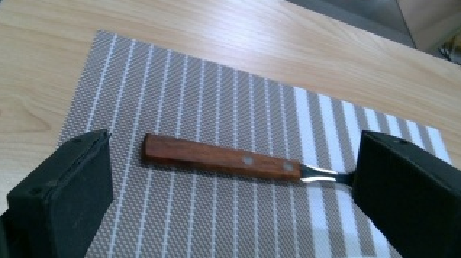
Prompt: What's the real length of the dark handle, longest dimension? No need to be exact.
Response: Maybe 10 centimeters.

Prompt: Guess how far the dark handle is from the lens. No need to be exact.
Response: 17 centimeters from the camera.

